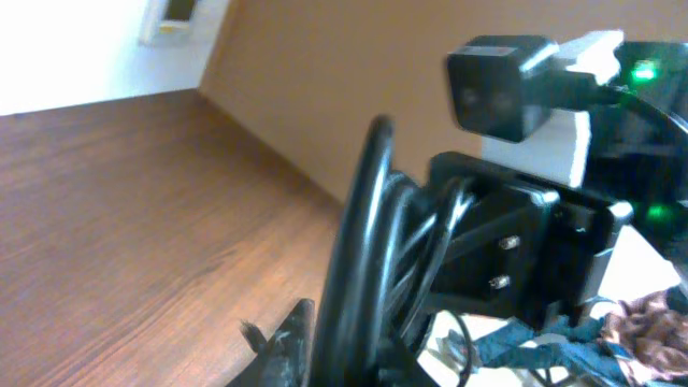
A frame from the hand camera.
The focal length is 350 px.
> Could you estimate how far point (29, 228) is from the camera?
Roughly 45.7 centimetres.
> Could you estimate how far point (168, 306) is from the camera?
Roughly 48.2 centimetres.
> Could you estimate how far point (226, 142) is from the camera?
Roughly 85.0 centimetres.
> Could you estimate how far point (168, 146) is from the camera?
Roughly 72.3 centimetres.
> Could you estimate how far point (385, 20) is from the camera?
Roughly 75.6 centimetres.
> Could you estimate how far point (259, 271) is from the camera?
Roughly 61.9 centimetres.
